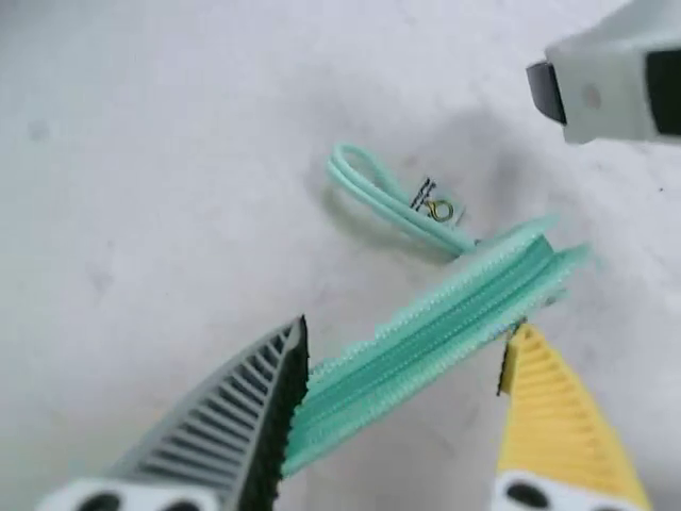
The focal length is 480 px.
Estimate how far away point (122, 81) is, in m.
0.307
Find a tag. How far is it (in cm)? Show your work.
Pixel: (431, 202)
Edges: (417, 191), (462, 213)
Size in the image = sqrt((462 - 417)^2 + (213 - 191)^2) = 50 px
True size: about 2.9 cm
Distance from the camera = focal length * true size / size in the image = 480 * 2.9 / 50 = 27.8 cm
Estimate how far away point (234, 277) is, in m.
0.267
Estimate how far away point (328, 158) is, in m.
0.285
